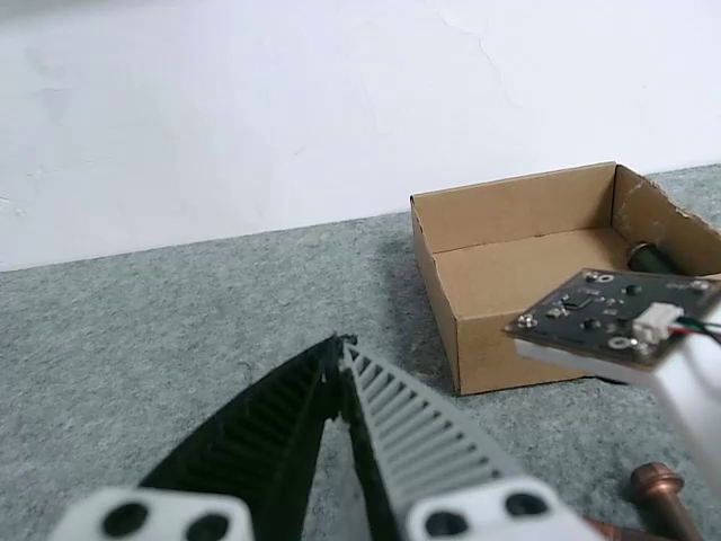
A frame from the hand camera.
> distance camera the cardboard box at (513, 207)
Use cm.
37.9
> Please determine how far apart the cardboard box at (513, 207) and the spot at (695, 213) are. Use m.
0.143
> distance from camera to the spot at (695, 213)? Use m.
0.391
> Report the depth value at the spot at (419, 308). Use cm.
34.4
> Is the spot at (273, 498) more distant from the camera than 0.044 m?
Yep
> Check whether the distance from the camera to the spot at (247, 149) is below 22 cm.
Nope
